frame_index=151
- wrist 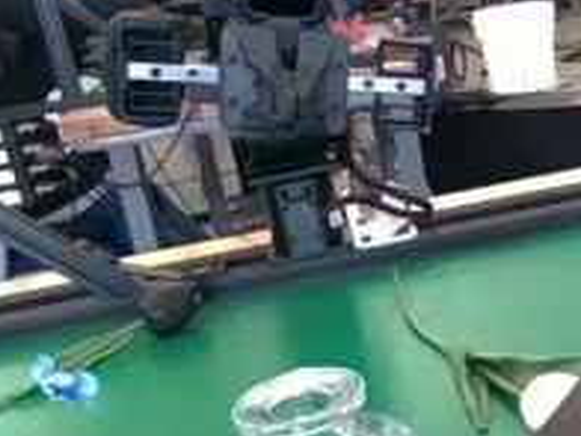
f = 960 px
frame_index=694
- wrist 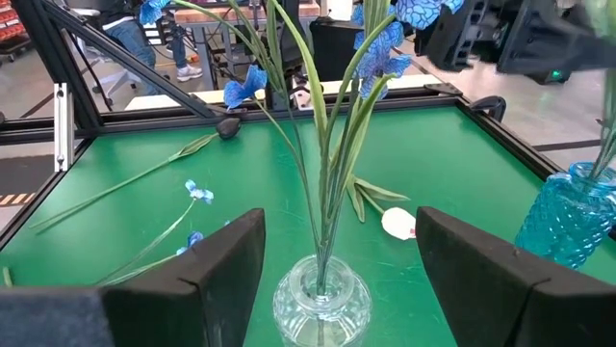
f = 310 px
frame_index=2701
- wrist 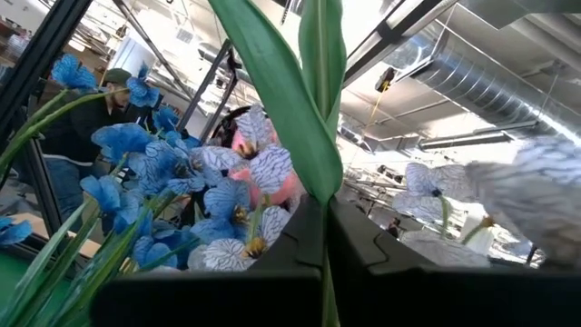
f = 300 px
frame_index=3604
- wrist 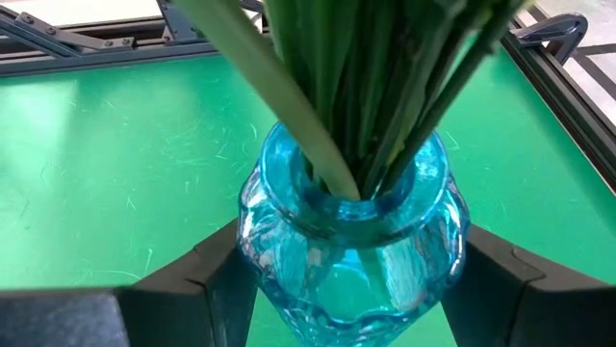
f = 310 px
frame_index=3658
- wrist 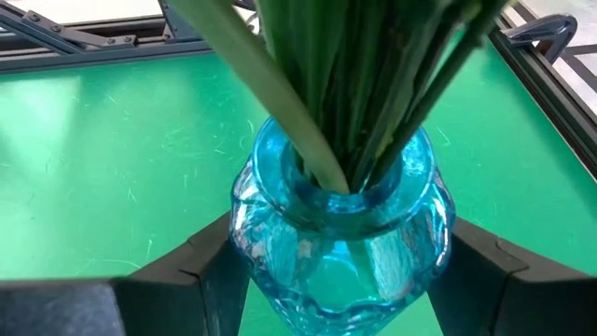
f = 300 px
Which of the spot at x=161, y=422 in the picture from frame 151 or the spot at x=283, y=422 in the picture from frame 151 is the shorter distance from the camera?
the spot at x=283, y=422 in the picture from frame 151
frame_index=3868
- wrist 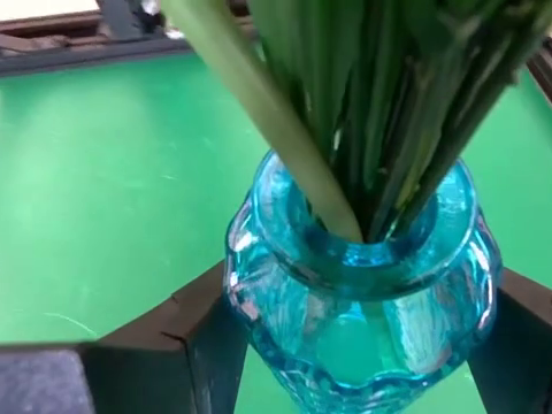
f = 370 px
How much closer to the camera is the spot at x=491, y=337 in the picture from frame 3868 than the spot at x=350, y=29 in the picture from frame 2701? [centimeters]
263.7 centimetres
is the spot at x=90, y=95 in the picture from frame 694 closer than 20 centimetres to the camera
no
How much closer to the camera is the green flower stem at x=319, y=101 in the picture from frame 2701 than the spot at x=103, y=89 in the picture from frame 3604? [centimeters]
24.6 centimetres
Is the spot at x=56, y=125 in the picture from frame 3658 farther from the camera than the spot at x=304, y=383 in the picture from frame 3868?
yes
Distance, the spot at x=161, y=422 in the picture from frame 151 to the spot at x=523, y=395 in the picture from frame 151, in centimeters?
around 21.9 centimetres
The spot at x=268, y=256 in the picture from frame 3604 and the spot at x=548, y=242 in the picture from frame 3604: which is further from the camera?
the spot at x=548, y=242 in the picture from frame 3604
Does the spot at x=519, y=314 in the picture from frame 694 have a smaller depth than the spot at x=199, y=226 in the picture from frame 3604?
yes
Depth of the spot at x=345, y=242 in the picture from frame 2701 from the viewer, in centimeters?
around 7.4 centimetres
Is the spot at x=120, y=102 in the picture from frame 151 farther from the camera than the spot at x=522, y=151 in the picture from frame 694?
yes
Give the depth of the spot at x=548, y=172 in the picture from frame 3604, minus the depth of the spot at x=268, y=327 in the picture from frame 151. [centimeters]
-42.7 centimetres
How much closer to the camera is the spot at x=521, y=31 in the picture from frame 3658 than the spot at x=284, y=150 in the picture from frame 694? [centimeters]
20.7 centimetres
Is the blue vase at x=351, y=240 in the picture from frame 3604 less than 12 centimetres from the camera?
yes
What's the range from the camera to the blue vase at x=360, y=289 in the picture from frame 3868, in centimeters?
around 6.5 centimetres
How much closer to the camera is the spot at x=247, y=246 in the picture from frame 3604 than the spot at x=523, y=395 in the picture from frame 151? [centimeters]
38.1 centimetres
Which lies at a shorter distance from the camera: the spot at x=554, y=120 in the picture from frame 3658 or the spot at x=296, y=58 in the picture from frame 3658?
the spot at x=296, y=58 in the picture from frame 3658
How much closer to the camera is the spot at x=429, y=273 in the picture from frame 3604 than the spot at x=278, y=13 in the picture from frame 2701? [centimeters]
307.4 centimetres
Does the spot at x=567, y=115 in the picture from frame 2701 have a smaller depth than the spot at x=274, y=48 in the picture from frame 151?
no
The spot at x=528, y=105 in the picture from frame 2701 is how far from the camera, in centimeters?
around 253.7 centimetres
